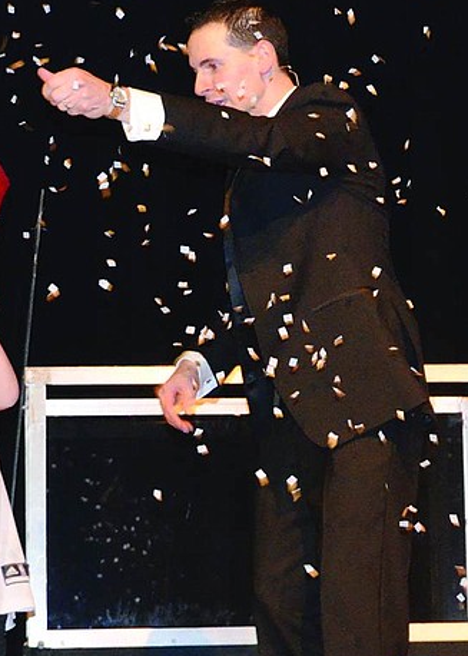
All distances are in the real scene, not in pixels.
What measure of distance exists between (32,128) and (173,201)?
40cm

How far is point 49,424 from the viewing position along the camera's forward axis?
741 centimetres

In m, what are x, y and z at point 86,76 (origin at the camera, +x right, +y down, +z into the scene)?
(-0.23, -0.38, 5.14)

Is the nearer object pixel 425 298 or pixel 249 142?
pixel 249 142

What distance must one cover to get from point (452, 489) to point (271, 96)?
6.00 ft

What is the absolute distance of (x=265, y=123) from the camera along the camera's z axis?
5545 millimetres

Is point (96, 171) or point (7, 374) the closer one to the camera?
point (7, 374)

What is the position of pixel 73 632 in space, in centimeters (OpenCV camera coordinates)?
(-34, 65, 715)

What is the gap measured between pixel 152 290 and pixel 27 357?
45 cm

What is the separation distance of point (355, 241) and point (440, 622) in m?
1.70

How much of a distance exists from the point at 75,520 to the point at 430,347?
4.65 feet

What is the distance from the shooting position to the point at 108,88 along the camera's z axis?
17.2ft

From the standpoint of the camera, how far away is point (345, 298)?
577cm

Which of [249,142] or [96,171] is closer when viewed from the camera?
[249,142]

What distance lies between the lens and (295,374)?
575 cm

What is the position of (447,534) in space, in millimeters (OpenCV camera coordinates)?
(483, 469, 7621)

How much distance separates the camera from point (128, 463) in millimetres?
7501

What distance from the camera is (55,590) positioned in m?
7.25

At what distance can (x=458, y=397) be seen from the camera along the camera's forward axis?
760 cm

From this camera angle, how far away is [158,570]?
741 cm

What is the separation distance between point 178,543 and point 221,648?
1.99 ft
